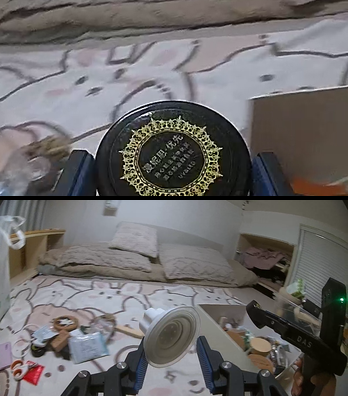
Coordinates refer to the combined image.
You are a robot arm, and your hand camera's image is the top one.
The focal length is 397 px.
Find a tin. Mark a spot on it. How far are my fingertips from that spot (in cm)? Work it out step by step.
Where the fingertips would meet: pixel (177, 169), depth ~ 12.9 cm
Tin: pixel (172, 176), depth ~ 11.0 cm
Forward = object depth - fingertip depth = 11.0 - 12.9 = -1.9 cm
Right of the fingertips ~ -0.2 cm
Down from the fingertips ~ -0.4 cm
Straight-line distance = sqrt(forward**2 + right**2 + down**2) = sqrt((-1.9)**2 + (-0.2)**2 + (-0.4)**2) = 2.0 cm
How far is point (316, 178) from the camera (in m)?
0.347
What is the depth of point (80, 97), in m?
0.659
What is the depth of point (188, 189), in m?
0.107
